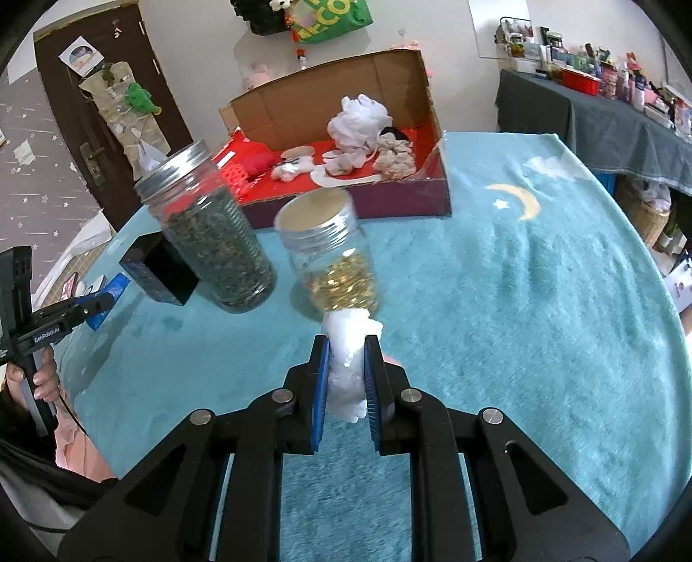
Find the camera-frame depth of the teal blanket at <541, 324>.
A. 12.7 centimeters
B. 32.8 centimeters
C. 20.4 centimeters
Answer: A
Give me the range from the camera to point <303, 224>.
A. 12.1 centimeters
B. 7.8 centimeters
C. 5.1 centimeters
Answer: A
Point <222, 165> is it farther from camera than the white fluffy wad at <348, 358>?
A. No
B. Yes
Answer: B
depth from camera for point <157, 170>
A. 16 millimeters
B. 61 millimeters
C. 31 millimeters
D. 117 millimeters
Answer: D
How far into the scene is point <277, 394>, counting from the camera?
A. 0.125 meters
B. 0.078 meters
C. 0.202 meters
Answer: B
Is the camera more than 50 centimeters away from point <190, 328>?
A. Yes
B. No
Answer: B
